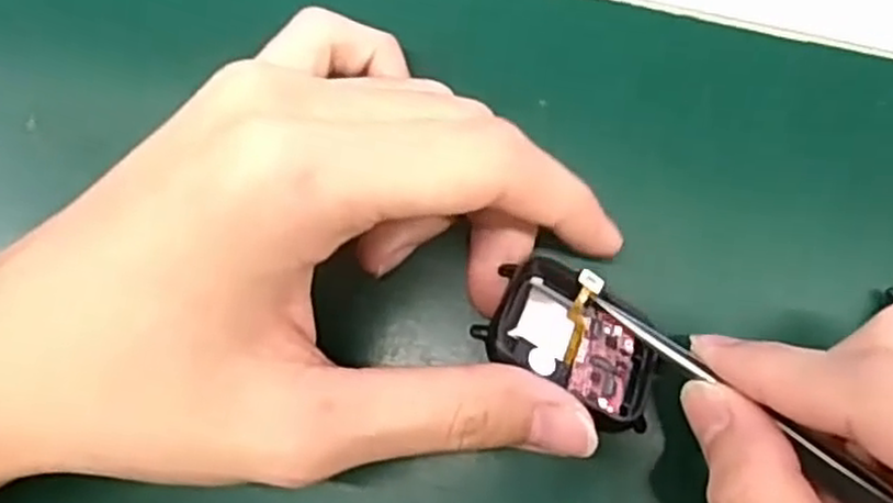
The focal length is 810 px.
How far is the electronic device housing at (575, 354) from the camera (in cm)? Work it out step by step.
Opposite edges: (472, 325), (642, 432)
True size: about 5.1 cm
Size in pixels = sqrt((642 - 472)^2 + (432 - 325)^2) = 201 px
Depth = focal length * true size / size in pixels = 810 * 5.1 / 201 = 20.6 cm
